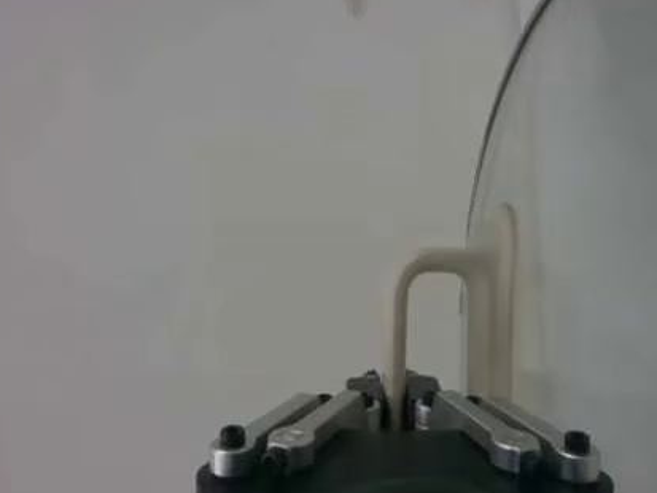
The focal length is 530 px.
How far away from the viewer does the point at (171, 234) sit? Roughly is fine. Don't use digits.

twenty-three inches

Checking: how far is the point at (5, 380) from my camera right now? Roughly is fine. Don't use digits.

twenty-four inches

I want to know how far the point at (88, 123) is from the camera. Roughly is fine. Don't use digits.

twenty-three inches

